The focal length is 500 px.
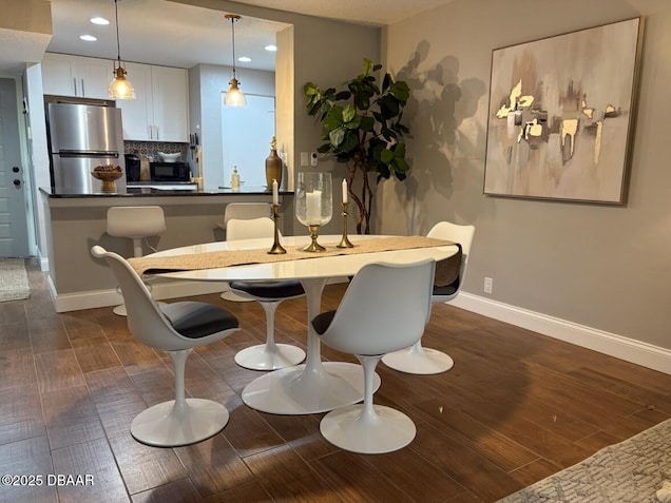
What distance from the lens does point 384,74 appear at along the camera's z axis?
4.79 meters

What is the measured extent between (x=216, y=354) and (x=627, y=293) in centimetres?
251

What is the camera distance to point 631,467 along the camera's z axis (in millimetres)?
1925

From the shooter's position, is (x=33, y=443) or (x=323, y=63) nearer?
(x=33, y=443)

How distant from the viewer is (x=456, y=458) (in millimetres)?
1980

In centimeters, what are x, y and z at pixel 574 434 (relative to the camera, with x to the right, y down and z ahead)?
(104, 80, 217)

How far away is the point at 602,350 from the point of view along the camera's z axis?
3.13 meters

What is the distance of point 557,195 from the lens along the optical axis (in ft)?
10.8

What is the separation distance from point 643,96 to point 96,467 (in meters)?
3.28

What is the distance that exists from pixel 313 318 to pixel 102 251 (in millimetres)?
908

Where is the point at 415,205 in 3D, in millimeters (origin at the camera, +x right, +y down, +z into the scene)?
(727, -424, 4549)

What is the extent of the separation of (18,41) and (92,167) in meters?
1.85

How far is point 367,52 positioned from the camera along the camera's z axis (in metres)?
4.72

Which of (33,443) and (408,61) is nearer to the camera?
(33,443)

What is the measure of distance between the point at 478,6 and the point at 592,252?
203 cm

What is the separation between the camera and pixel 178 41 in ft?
17.0

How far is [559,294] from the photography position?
133 inches

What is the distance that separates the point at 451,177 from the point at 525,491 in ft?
9.14

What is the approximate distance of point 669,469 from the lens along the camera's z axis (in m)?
1.91

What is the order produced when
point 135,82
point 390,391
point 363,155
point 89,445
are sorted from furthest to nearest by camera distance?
point 135,82, point 363,155, point 390,391, point 89,445

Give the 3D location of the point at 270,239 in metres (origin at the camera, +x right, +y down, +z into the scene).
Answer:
(-0.36, -0.06, 2.77)

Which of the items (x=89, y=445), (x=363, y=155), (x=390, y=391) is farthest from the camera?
(x=363, y=155)
